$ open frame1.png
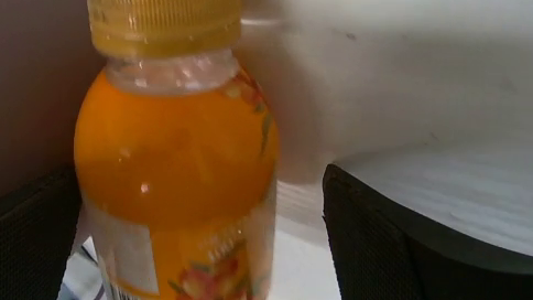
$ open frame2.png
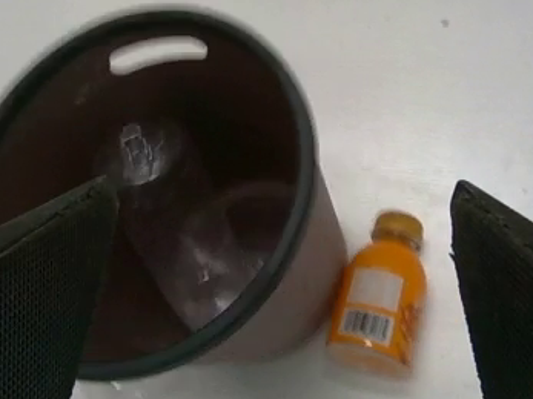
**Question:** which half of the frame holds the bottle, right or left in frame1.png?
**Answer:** Left

